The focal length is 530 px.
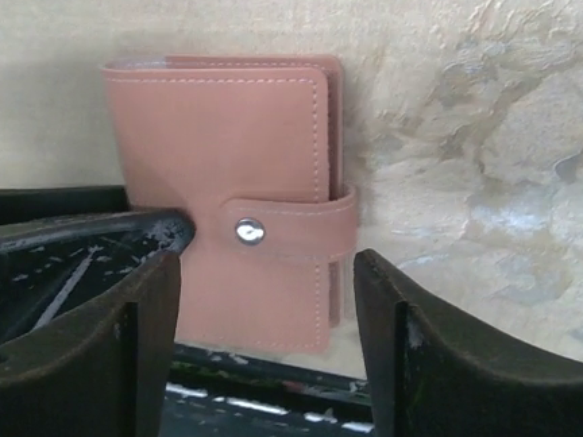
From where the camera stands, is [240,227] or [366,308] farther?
[240,227]

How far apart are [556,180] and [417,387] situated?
9.5 cm

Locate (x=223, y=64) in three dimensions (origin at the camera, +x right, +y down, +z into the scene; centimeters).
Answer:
(-2.1, -4.8, 16.4)

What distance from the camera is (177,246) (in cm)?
17.9

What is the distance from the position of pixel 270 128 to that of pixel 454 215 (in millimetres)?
66

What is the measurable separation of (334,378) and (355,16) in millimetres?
149

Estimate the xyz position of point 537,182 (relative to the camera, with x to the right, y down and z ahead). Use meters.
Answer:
(0.073, -0.011, 0.159)

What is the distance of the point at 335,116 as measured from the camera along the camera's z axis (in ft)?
0.525

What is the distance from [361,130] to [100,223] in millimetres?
85

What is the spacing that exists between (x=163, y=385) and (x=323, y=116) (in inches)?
3.32

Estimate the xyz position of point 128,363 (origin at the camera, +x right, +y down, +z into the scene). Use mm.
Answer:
(-30, 27, 98)

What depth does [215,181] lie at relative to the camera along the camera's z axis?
0.168 metres

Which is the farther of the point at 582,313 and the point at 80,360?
the point at 582,313

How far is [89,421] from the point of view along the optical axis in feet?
0.255

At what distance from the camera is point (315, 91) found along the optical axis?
0.150 metres

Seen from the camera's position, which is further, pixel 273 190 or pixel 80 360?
pixel 273 190

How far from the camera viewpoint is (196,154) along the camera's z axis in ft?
0.542

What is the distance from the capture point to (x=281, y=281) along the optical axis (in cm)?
18.2

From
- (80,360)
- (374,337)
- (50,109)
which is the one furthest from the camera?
(50,109)

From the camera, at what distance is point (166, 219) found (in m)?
0.172

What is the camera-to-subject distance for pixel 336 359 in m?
0.222

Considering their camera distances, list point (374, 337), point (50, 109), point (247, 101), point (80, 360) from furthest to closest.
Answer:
point (50, 109) → point (247, 101) → point (374, 337) → point (80, 360)

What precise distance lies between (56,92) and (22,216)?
0.051 meters
